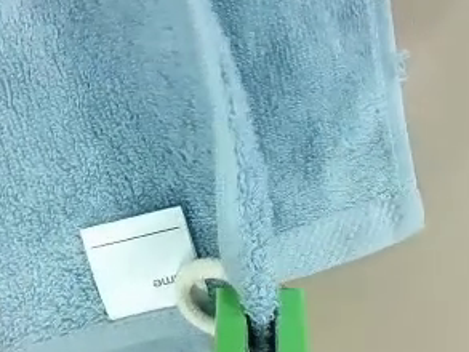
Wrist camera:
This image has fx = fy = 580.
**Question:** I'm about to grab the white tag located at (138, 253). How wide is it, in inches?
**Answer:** The white tag located at (138, 253) is approximately 1.4 inches in width.

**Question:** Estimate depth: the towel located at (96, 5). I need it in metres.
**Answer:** The depth of the towel located at (96, 5) is 0.162 metres.

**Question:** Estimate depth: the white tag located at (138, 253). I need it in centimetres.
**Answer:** The white tag located at (138, 253) has a depth from the camera of 18.8 centimetres.

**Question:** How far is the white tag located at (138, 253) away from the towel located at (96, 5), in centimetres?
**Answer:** Measured in 3D, the distance from the white tag located at (138, 253) to the towel located at (96, 5) is 8.0 centimetres.

